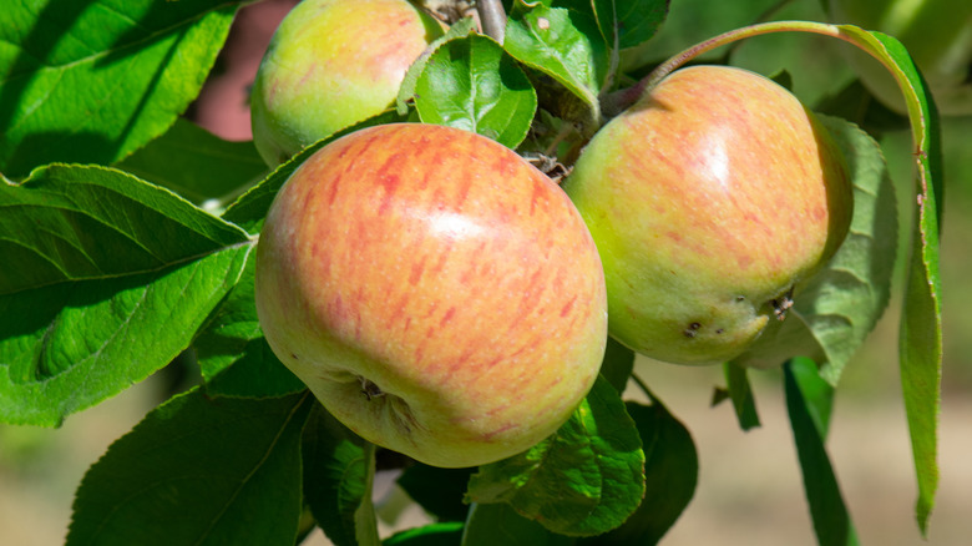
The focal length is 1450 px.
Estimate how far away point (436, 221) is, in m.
0.27
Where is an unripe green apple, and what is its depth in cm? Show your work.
Position in the image: (433, 293)
Edge pixels: (288, 181), (577, 403)
Size in pixels = sqrt((577 - 288)^2 + (403 - 181)^2) = 364 px
True size: about 6.9 cm
Depth = focal length * true size / size in pixels = 1450 * 6.9 / 364 = 27.5 cm
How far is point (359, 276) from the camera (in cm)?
26.8
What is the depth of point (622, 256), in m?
0.30
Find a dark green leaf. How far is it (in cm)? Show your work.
Position in the image: (920, 264)
Edge pixels: (890, 36), (924, 530)
Size in pixels = sqrt((924 - 890)^2 + (530 - 36)^2) = 495 px
True size: about 9.7 cm
Depth = focal length * true size / size in pixels = 1450 * 9.7 / 495 = 28.4 cm
